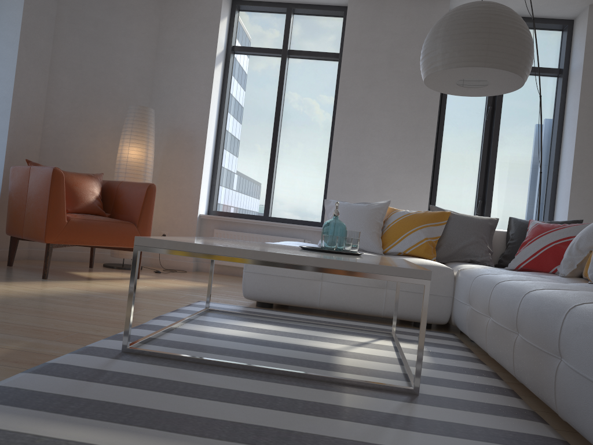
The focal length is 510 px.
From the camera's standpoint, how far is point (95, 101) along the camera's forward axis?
16.6 ft

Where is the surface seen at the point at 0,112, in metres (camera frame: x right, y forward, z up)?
(-2.50, 4.33, 0.92)

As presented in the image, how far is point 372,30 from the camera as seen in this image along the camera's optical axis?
5.15 m

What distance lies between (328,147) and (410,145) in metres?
0.96

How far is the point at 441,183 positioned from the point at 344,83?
1482 millimetres

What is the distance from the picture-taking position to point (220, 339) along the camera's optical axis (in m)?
2.30

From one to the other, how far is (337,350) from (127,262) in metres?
3.55

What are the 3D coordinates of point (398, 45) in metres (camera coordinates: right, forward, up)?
(1.01, 5.12, 1.76)

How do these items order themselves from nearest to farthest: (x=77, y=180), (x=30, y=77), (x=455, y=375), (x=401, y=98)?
(x=455, y=375), (x=77, y=180), (x=30, y=77), (x=401, y=98)

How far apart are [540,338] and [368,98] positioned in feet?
12.4

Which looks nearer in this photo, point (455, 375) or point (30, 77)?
point (455, 375)

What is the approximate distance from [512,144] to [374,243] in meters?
2.50

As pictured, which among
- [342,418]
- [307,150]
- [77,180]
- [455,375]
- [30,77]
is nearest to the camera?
[342,418]

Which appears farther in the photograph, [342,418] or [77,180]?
[77,180]

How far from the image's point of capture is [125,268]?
478cm

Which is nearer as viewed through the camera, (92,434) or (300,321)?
(92,434)

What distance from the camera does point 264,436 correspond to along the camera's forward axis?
4.20 feet

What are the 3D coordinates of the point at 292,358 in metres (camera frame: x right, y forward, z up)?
(-0.02, 2.09, -0.56)

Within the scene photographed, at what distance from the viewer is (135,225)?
13.6 ft

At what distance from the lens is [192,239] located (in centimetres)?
222

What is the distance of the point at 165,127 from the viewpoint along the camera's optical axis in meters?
5.36

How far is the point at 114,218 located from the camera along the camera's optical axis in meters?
4.32

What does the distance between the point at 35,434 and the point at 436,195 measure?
4867 millimetres
